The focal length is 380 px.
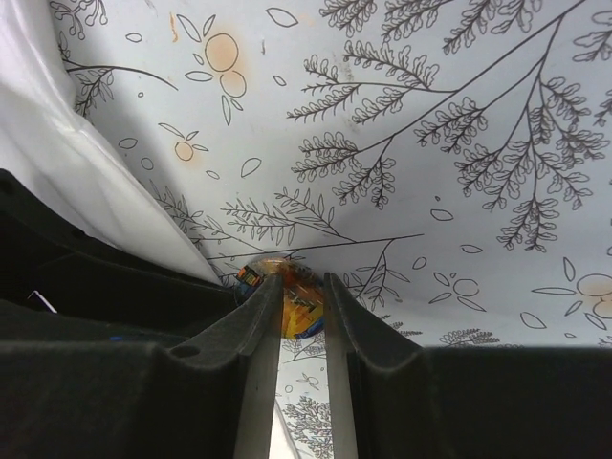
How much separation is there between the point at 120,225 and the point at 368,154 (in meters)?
0.108

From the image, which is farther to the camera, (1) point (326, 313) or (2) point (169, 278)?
(2) point (169, 278)

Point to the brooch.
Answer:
(298,304)

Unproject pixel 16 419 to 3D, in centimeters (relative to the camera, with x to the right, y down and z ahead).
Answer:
(-2.4, 1.5, 3.1)

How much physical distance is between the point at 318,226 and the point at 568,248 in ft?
0.260

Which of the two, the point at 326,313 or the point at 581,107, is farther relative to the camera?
the point at 326,313

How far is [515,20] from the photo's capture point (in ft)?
0.289

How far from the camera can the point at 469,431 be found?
0.098ft

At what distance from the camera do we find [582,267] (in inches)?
4.37

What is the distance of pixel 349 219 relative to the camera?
13.4 centimetres

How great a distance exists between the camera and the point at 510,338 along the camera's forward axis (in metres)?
0.133

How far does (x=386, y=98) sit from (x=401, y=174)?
2.4cm

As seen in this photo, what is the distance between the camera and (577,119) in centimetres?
9.3

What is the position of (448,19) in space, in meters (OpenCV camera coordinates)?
(0.035, -0.054, 0.093)

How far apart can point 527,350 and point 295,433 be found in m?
0.219

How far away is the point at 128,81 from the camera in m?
0.140

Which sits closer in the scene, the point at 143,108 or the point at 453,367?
the point at 453,367

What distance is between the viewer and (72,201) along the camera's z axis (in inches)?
6.55
